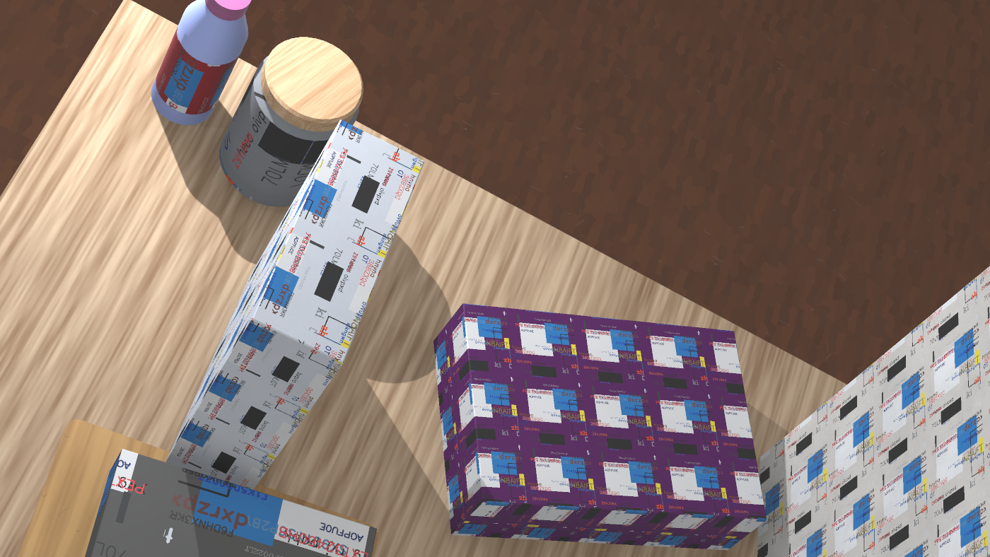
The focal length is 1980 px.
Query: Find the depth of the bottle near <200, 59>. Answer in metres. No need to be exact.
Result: around 1.4 m
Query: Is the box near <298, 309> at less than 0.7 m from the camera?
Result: no
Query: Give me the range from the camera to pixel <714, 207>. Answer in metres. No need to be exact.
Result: around 2.6 m
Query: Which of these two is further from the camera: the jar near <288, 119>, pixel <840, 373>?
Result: pixel <840, 373>
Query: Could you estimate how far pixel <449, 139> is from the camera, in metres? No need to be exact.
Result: around 2.5 m
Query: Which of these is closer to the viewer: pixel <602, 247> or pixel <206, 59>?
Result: pixel <206, 59>
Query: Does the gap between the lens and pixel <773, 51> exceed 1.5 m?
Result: yes
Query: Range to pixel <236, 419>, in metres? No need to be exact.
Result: around 1.3 m
